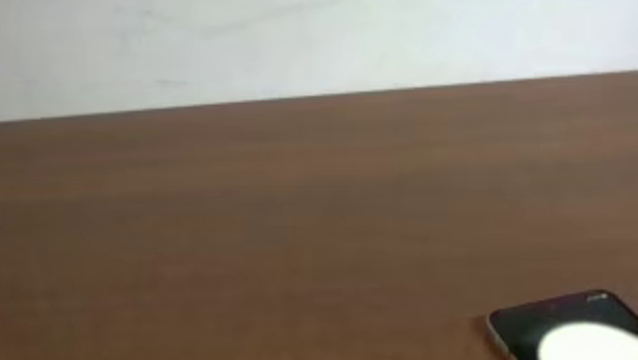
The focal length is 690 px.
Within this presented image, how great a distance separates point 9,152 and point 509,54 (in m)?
0.451

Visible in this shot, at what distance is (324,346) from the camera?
35.2cm

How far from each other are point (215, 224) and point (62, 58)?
10.28 inches

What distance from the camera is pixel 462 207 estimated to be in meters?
0.466

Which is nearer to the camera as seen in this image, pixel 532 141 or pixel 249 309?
pixel 249 309

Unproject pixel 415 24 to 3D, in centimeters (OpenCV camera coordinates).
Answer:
(8.4, -13.8, 62.9)

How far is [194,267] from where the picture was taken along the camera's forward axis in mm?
412

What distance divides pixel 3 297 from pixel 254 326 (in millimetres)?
153

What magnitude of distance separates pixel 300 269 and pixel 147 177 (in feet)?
0.545

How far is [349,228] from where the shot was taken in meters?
0.445

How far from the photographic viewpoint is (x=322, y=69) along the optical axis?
63.7 cm

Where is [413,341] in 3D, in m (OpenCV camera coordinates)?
(0.047, 0.082, 0.355)

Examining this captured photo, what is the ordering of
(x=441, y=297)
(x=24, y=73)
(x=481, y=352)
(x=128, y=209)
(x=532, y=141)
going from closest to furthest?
(x=481, y=352) → (x=441, y=297) → (x=128, y=209) → (x=532, y=141) → (x=24, y=73)

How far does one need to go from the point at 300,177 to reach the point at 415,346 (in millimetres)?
187

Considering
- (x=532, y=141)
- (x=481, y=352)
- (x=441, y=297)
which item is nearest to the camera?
(x=481, y=352)

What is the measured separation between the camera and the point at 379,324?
366 millimetres

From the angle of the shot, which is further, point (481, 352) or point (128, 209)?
point (128, 209)

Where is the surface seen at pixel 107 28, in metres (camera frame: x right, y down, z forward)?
(-0.188, -0.134, 0.596)

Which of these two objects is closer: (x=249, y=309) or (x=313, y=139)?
(x=249, y=309)

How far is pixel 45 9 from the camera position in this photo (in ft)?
1.910

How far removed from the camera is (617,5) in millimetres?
644

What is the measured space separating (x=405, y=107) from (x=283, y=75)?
0.374ft

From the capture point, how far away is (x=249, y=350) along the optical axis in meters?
0.349
